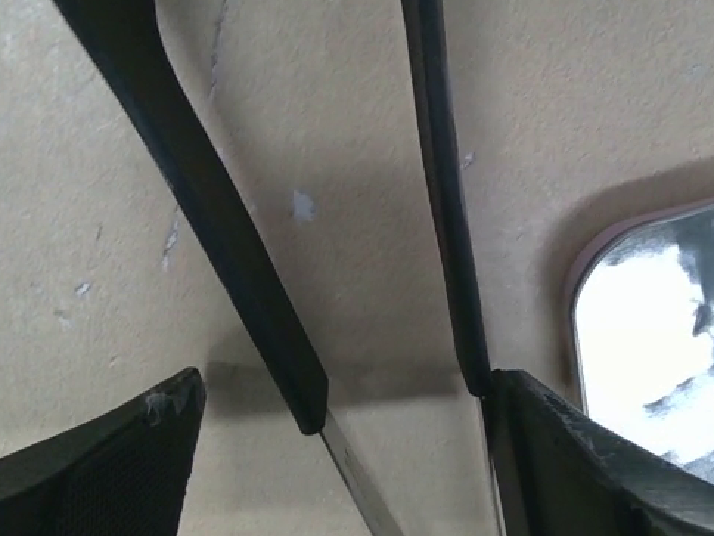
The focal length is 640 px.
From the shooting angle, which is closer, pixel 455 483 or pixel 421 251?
pixel 421 251

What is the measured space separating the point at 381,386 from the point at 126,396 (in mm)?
63

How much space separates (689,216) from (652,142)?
0.02 m

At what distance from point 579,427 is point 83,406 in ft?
0.38

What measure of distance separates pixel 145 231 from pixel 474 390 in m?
0.09

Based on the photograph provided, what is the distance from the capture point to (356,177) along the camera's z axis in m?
0.14

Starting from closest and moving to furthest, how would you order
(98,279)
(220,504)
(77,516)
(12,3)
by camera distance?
1. (77,516)
2. (12,3)
3. (98,279)
4. (220,504)

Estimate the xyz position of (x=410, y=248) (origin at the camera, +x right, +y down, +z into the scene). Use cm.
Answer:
(1.3, -0.4, 14.8)

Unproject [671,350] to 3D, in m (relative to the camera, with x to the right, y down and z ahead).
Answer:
(0.081, 0.021, 0.157)

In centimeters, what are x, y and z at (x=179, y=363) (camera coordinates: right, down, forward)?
(-4.3, 2.3, 15.6)

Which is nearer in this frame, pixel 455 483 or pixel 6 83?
pixel 6 83

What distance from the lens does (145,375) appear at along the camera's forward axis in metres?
0.16

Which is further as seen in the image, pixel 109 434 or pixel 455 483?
pixel 455 483

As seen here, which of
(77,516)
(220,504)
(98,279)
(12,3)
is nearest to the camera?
(77,516)

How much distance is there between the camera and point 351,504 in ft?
0.57

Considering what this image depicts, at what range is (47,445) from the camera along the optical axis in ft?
0.31

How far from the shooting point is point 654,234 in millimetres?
145

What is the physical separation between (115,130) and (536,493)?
0.11 m

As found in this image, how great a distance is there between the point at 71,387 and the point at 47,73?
0.07m

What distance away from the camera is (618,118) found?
140 mm

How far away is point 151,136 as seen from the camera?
0.428ft

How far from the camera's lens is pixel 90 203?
141 mm

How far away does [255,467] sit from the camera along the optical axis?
167 mm
